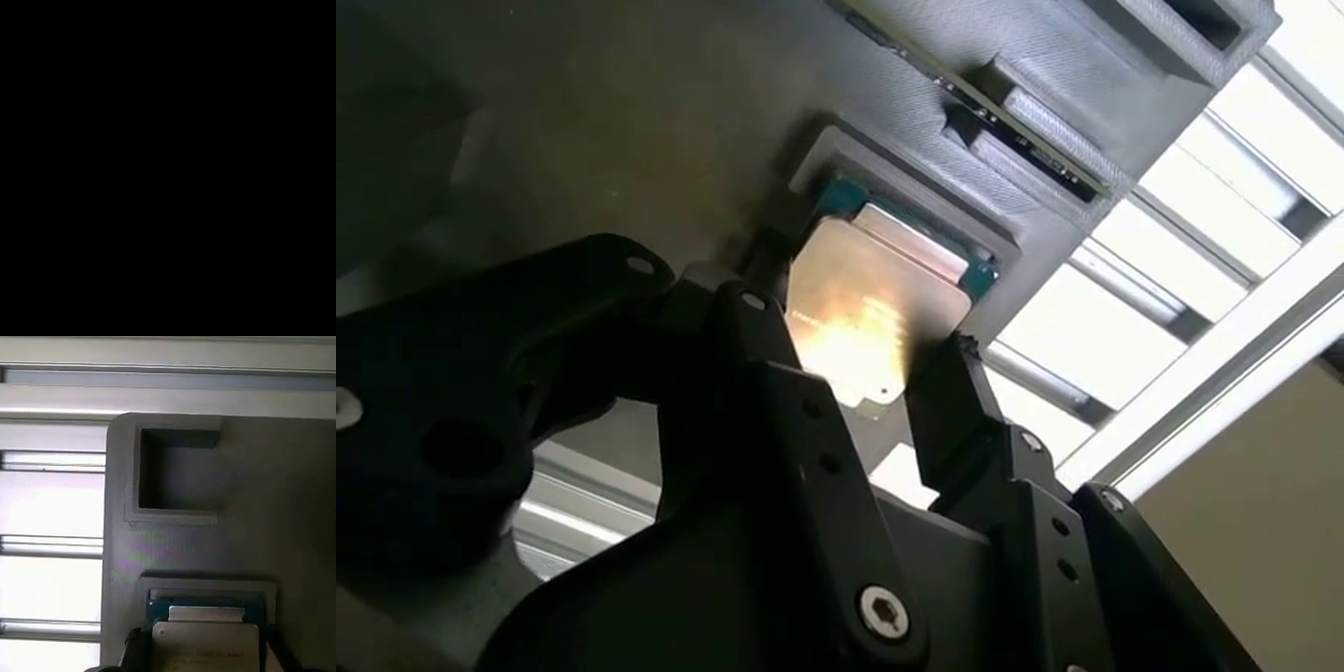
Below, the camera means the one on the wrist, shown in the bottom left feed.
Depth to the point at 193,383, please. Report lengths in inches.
From where the picture was taken, the point at 193,383 is about 7.3 in away.
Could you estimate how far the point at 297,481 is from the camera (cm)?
The camera sees the point at 297,481 at a depth of 17.5 cm.
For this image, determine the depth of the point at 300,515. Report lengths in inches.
In this image, the depth of the point at 300,515 is roughly 6.9 in.
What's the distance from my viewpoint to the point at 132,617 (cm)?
Along the camera's viewing axis, the point at 132,617 is 17.5 cm out.
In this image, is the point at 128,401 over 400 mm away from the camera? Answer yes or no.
No
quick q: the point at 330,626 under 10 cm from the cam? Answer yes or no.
No
